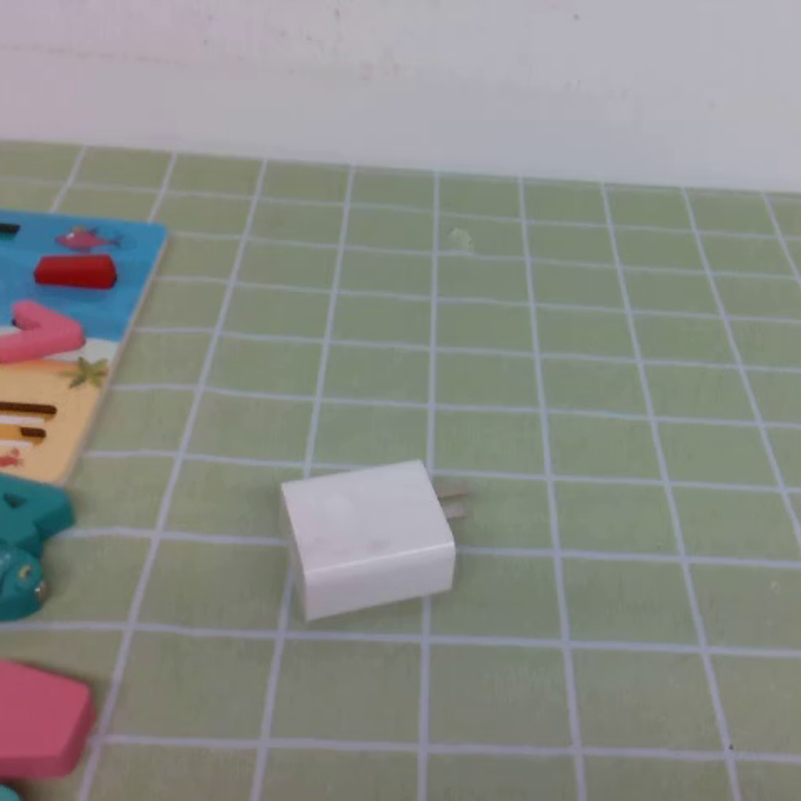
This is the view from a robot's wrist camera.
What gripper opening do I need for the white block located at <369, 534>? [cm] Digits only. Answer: 4.5
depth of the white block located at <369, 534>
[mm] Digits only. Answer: 291
